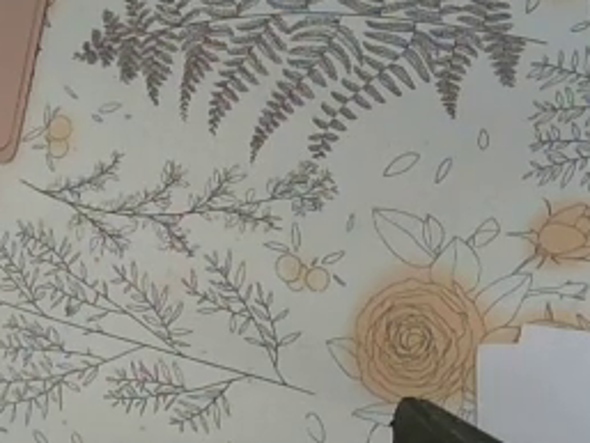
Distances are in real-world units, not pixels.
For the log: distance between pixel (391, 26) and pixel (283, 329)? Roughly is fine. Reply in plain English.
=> In the real scene, pixel (391, 26) and pixel (283, 329) are separated by 0.11 metres, point to point.
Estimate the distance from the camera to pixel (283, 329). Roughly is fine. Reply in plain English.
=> The camera is separated from pixel (283, 329) by 0.31 metres.
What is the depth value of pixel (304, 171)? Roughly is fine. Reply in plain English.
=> The camera is separated from pixel (304, 171) by 0.31 metres.
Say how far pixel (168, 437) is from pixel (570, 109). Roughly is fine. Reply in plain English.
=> Straight-line distance, pixel (168, 437) to pixel (570, 109): 0.17 metres.
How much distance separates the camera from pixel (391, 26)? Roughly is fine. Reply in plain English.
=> Relative to the camera, pixel (391, 26) sits at a depth of 0.31 metres.
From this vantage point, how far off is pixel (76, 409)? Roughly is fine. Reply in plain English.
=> The depth of pixel (76, 409) is 0.32 metres.
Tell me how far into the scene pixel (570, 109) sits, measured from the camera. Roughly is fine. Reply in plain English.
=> Pixel (570, 109) has a depth from the camera of 0.29 metres.
